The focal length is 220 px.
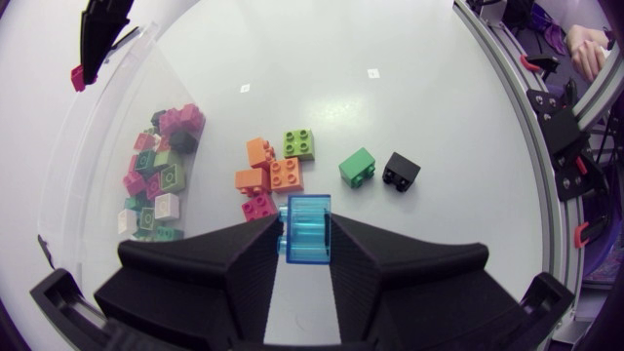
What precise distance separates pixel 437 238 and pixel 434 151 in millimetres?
98

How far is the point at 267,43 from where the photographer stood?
1.207ft

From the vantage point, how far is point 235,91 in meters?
0.33

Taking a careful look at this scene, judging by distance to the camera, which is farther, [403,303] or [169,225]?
[169,225]

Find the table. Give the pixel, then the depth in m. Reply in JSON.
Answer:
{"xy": [439, 97], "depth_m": 0.246}

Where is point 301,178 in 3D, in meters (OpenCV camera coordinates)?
(-0.001, 0.021, 0.238)

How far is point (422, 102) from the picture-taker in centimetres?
24.9

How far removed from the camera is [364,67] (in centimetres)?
29.2

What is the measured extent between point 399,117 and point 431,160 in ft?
0.22

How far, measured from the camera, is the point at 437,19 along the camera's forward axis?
1.011 feet

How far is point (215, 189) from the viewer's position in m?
0.27

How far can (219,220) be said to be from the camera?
0.25 meters

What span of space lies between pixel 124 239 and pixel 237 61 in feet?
1.11

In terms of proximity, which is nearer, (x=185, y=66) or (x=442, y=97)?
(x=442, y=97)

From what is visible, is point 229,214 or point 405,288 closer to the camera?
point 405,288

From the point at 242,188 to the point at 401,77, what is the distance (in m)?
0.25

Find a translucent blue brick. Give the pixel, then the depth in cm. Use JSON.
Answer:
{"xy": [304, 223], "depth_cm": 9.6}

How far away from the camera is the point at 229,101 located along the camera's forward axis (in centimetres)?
32.5

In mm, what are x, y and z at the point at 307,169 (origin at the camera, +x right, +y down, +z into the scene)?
(5, 11, 251)
